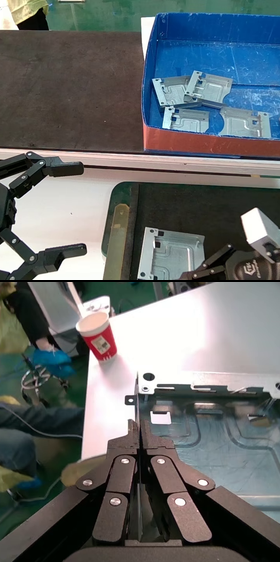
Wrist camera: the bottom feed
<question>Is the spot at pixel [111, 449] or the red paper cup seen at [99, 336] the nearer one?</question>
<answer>The spot at pixel [111, 449]</answer>
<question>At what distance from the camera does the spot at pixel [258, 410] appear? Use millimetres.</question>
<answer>197 millimetres</answer>
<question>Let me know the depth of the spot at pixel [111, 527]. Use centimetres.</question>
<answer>8 centimetres</answer>
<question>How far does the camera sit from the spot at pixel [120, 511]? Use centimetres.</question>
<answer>8 centimetres</answer>
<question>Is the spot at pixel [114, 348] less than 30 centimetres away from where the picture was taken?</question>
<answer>No</answer>
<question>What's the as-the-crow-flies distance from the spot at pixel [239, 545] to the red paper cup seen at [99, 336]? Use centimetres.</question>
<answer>60 centimetres</answer>
